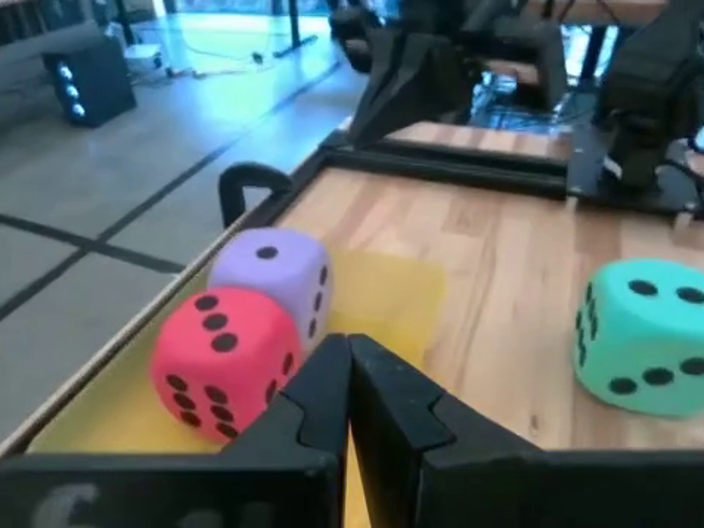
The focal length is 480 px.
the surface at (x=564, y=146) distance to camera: 0.7 m
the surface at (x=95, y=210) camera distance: 2.3 m
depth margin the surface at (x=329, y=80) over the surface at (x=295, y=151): 1.0 m
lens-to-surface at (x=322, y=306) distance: 0.4 m
